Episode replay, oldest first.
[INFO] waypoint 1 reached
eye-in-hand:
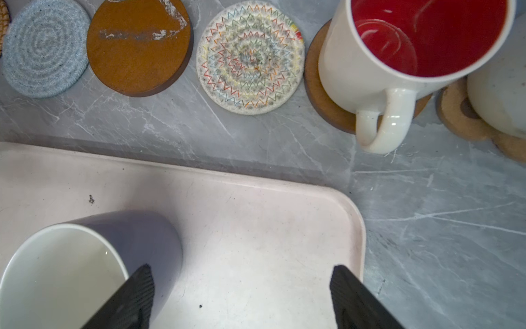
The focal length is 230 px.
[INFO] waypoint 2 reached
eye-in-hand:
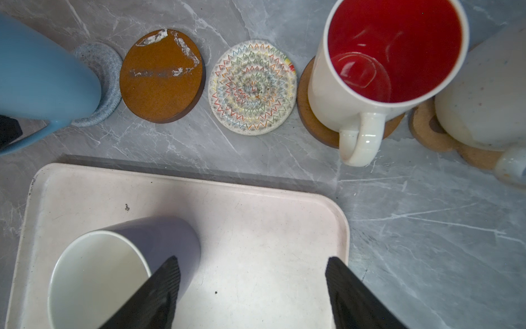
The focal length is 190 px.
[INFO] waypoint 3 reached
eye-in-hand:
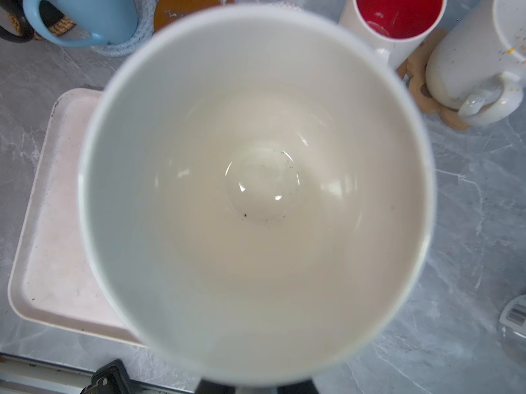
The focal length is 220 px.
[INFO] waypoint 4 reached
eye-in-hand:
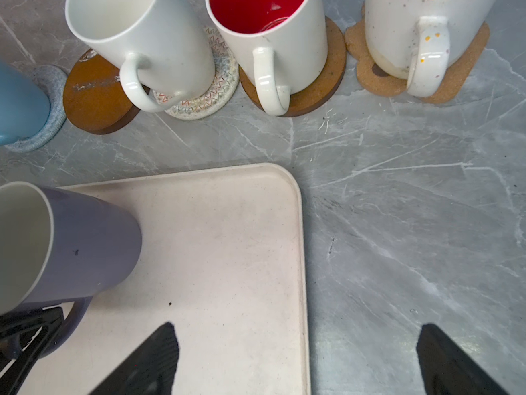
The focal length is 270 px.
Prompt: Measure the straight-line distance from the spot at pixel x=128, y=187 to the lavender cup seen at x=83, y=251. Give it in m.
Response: 0.091

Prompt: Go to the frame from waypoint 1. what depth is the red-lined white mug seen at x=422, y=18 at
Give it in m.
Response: 0.175

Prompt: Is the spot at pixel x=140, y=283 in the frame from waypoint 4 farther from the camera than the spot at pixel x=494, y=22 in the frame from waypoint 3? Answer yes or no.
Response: Yes.

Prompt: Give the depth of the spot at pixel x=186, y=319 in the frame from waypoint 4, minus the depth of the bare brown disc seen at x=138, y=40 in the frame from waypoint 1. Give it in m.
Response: 0.048

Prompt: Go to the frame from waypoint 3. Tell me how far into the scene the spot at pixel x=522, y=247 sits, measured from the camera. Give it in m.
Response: 0.273

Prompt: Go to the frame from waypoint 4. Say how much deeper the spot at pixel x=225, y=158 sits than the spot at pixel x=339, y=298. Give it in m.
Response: 0.059

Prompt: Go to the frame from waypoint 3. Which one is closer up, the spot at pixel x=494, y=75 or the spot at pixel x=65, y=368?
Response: spot at pixel x=494, y=75

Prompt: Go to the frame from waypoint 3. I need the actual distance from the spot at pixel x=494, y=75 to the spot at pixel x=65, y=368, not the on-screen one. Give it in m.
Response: 0.550

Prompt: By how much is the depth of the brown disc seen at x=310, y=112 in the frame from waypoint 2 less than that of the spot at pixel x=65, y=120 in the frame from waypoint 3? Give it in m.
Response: 0.083

